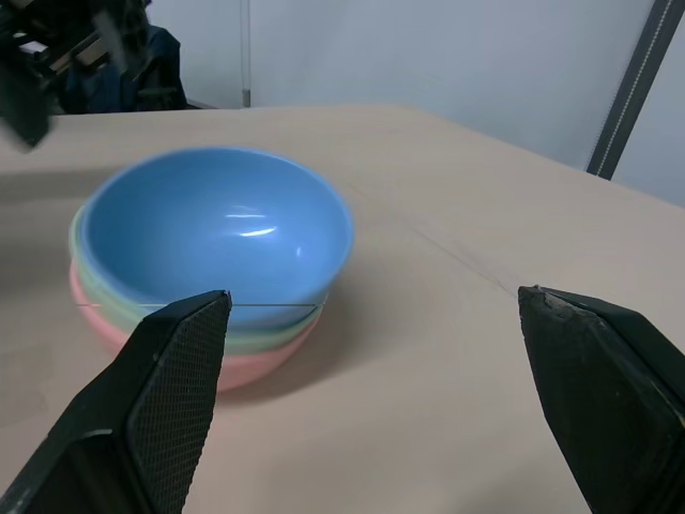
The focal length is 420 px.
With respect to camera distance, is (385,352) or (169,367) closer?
(169,367)

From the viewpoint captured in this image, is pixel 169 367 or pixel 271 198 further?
pixel 271 198

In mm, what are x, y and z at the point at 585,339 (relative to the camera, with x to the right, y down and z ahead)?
(44, 15, 73)

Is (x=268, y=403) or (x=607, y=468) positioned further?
(x=268, y=403)

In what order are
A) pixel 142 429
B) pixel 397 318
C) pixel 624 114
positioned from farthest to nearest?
pixel 624 114, pixel 397 318, pixel 142 429

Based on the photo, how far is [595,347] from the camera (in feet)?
0.232

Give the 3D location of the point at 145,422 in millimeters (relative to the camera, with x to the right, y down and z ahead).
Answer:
(-28, 24, 60)

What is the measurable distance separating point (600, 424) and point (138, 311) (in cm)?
17.0

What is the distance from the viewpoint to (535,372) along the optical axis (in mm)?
93

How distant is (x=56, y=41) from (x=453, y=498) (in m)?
0.294

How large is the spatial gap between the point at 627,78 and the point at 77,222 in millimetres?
1016

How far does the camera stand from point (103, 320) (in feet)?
0.642

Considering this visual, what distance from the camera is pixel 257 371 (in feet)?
0.698

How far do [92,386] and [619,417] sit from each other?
8.1 cm

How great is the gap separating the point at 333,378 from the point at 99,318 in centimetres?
12.9

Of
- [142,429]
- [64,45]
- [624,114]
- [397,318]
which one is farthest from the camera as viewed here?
[624,114]

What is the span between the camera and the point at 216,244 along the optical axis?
275mm

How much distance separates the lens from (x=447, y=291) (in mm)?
340

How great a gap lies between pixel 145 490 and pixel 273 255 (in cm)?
21.8

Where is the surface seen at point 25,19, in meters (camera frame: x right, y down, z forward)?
(-0.155, -0.118, 0.208)

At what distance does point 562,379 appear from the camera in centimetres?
8.1

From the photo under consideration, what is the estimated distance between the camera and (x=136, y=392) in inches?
2.38

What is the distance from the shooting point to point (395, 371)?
0.846 ft
